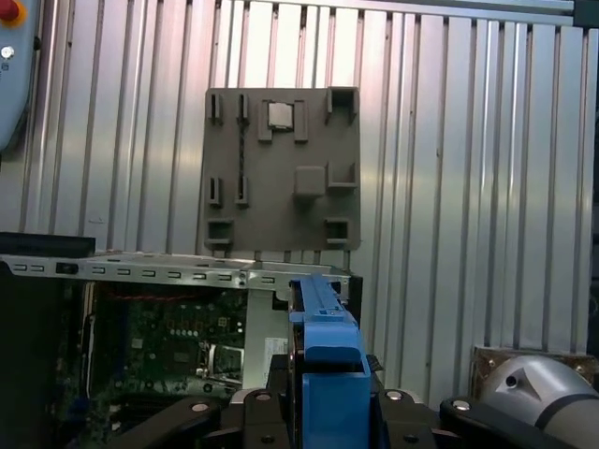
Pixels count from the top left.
How far into the scene is the grey part tray at (285, 198), counting from the camera? In meters, please. Answer: 0.49
Would you mind estimating how wide the grey part tray at (285, 198) is? In meters, please. Answer: 0.20
